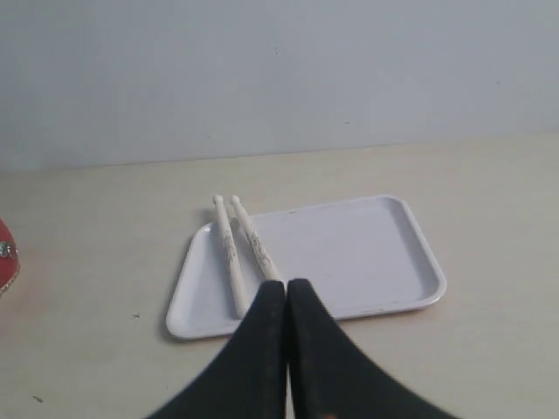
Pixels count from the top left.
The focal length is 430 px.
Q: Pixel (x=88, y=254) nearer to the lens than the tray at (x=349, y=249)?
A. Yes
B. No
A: B
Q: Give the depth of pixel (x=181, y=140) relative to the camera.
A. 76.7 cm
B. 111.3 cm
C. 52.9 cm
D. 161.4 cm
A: A
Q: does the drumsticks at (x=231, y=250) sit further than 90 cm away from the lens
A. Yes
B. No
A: B
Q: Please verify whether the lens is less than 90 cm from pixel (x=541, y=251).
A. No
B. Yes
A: B
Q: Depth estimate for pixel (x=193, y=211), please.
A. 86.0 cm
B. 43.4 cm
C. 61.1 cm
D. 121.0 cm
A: C
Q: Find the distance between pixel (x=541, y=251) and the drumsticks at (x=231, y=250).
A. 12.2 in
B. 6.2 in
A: A
